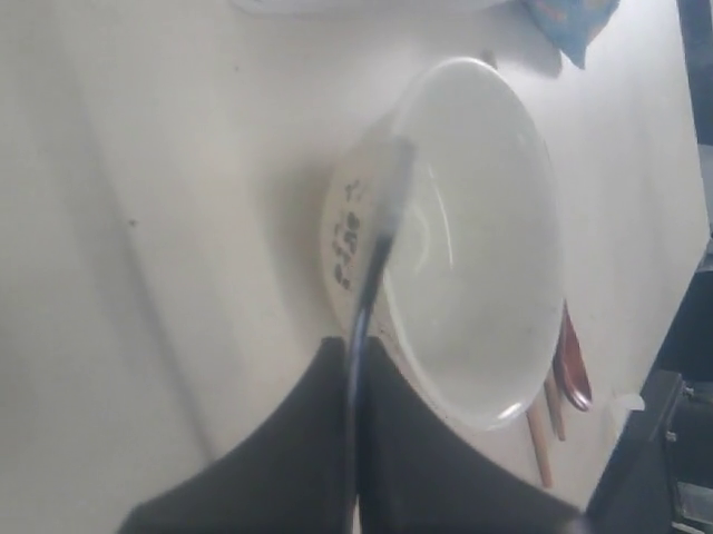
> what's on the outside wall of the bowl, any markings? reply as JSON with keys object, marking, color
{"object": "bowl", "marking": "small printed marks, too blurry to read", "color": "dark"}
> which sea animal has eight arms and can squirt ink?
An octopus has eight arms and can squirt ink.
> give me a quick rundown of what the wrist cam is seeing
A white bowl sits on a pale tabletop, with a reddish-brown spoon and thin wooden sticks or handles beside it. Part of a white object and a blue patterned item show at the top, and there is dark equipment at the right edge. A dark gripper reaches in from the bottom, in front of the bowl.
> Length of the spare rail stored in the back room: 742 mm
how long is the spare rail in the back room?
The spare rail is 742 mm long.
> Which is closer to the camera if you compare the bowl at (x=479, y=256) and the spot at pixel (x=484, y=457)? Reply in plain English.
Checking the bowl at (x=479, y=256) against the spot at pixel (x=484, y=457), the one with less depth is the spot at pixel (x=484, y=457).
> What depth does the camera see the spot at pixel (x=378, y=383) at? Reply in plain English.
Measured from the camera, the spot at pixel (x=378, y=383) is 9.3 centimetres away.
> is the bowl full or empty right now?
The bowl is empty.
